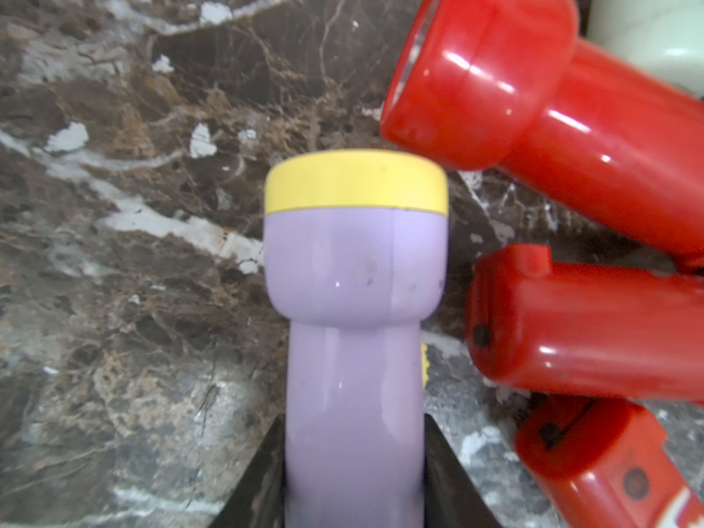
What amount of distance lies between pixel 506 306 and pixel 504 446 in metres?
0.06

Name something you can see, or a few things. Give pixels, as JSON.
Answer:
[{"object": "lilac flashlight", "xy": [354, 297]}]

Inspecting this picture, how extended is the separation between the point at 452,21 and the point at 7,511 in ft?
0.58

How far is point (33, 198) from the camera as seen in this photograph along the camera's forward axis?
89 millimetres

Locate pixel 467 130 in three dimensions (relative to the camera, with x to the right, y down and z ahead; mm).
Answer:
(28, -30, 72)

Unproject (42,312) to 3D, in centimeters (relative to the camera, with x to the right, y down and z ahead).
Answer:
(-9.5, 1.4, 8.9)

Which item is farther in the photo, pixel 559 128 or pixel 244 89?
pixel 244 89

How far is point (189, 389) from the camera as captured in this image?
0.10m

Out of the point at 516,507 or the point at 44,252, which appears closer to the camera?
the point at 44,252

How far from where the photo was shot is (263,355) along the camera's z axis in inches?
3.85

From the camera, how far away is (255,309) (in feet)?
0.32

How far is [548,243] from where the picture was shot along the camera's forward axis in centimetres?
11.0

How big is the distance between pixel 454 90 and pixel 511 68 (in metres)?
0.01

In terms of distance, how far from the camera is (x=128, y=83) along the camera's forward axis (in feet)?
0.30

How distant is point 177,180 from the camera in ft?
0.31

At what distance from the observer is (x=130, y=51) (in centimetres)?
9.2

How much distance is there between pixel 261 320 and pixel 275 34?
8.9 centimetres
